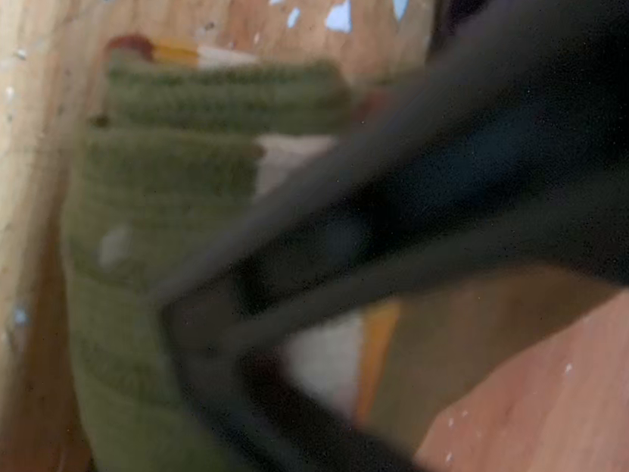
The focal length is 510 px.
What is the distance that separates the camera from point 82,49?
70mm

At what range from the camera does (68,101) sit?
0.233 ft

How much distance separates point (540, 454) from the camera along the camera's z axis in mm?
225

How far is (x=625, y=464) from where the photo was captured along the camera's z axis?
0.285m

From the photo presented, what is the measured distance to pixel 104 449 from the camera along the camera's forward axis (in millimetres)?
64

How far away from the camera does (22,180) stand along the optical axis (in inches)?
2.79

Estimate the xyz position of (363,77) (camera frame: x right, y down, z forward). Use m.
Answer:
(0.010, -0.031, 0.109)

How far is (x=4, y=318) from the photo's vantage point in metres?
0.077

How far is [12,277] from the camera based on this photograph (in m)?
0.075

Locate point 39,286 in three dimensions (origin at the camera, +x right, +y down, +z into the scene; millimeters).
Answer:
(-45, 8, 79)

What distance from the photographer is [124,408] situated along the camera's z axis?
0.061 meters
